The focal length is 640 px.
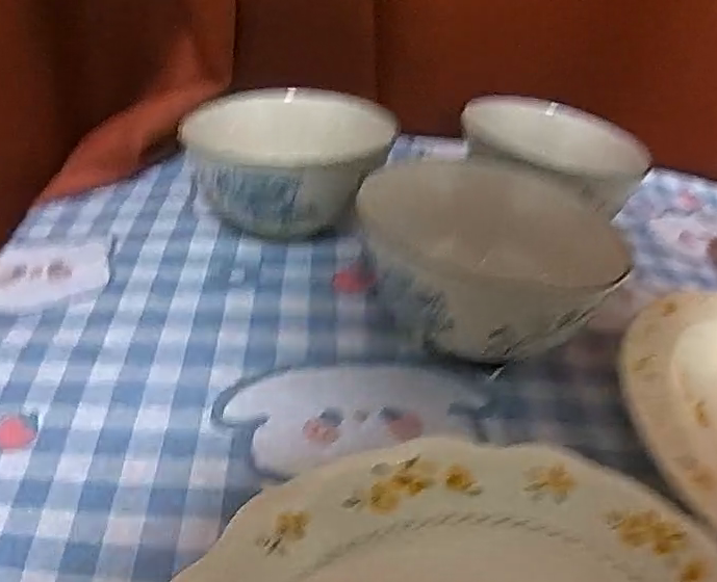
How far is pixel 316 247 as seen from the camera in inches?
15.16

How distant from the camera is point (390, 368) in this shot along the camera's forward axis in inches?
11.83

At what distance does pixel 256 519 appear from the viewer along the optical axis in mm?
185

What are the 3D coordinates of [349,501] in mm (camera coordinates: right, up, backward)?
(-3, -68, -201)

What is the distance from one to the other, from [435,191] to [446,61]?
0.746 feet

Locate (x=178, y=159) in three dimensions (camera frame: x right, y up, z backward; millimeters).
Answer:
(-137, 109, -490)

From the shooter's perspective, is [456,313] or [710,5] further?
[710,5]

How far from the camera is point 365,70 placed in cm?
49.6

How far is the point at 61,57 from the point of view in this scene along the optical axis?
1.612ft

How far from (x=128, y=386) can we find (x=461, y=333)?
0.494ft

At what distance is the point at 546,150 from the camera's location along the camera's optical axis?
0.44 m

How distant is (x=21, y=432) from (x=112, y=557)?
0.08 metres

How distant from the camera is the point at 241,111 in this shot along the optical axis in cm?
40.3

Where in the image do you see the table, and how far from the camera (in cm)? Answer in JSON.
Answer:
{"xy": [85, 386], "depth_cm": 27.7}

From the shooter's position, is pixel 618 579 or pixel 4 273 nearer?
pixel 618 579

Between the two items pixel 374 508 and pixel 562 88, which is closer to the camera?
pixel 374 508

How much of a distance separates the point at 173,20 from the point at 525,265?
0.31 m

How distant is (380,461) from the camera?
0.682ft
